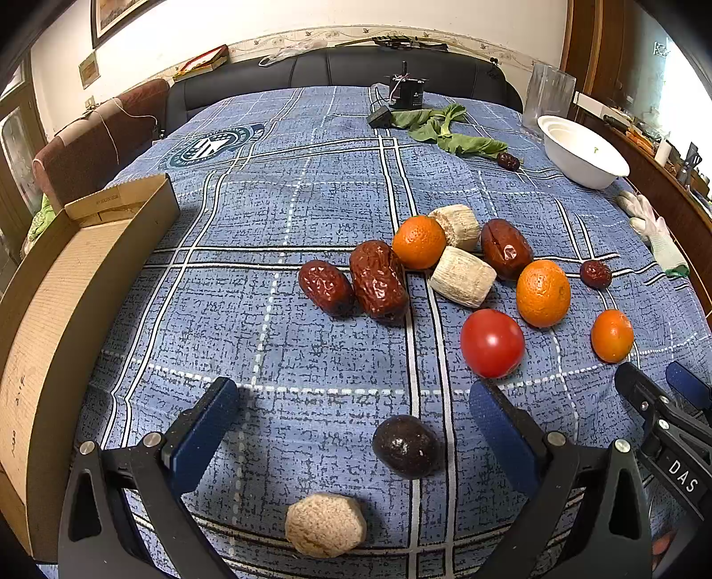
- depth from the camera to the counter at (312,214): 17.9cm.
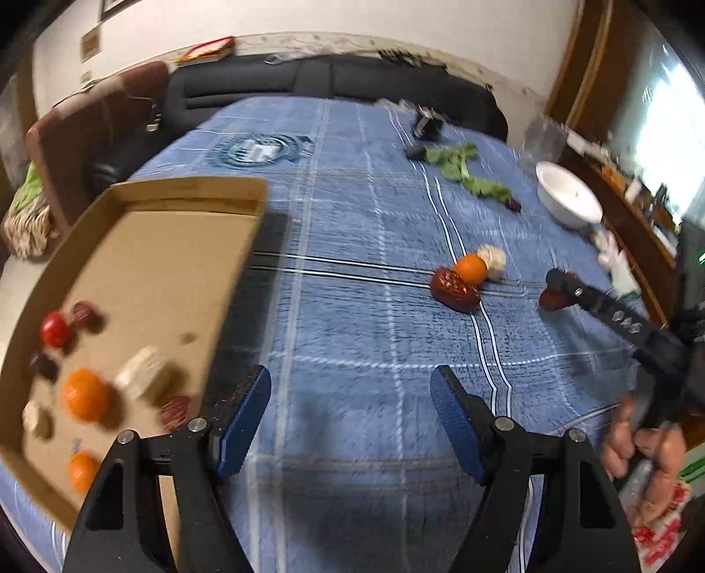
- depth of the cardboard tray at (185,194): 21.7cm.
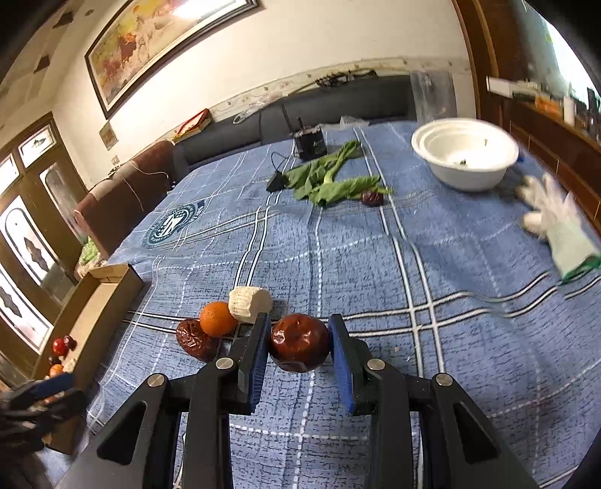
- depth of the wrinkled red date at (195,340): 16.4cm.
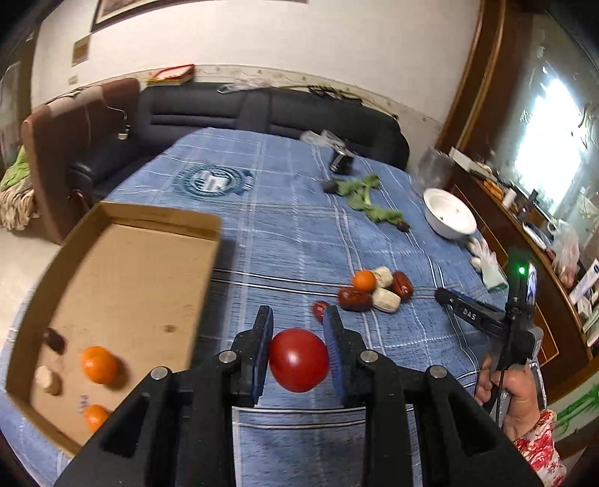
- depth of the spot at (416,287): 31.4cm.
